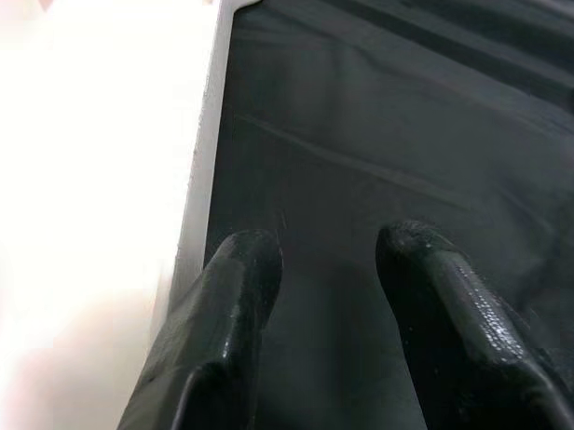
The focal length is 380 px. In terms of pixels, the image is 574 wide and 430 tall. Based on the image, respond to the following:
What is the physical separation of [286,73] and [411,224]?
121 mm

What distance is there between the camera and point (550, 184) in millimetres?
157

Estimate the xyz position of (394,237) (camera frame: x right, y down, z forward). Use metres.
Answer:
(0.024, 0.005, 0.085)

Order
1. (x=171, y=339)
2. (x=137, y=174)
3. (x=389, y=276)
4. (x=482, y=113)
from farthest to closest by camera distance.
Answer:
(x=482, y=113)
(x=137, y=174)
(x=389, y=276)
(x=171, y=339)

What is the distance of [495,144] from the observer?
168 millimetres

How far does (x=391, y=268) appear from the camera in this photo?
0.08 m

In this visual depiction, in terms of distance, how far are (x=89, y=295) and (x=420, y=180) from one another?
0.13 m

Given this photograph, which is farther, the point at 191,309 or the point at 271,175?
the point at 271,175

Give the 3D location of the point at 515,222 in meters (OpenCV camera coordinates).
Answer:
(0.090, 0.003, 0.145)

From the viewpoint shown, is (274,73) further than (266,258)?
Yes

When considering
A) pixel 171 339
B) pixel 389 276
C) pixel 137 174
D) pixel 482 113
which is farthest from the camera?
pixel 482 113

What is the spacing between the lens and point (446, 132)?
0.17 meters

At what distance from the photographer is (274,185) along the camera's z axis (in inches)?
5.69

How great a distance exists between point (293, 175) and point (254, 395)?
0.10 meters

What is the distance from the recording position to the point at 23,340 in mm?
101

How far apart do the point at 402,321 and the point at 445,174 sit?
96 millimetres

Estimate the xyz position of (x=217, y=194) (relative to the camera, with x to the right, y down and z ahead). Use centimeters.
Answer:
(-2.5, -0.7, 13.7)

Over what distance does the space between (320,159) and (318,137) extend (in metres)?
0.01

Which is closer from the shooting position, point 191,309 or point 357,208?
point 191,309

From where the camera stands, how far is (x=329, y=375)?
9.5cm

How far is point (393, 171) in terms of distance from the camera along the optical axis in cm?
15.5

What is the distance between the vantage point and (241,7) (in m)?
0.20

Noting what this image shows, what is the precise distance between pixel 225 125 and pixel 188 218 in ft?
0.20
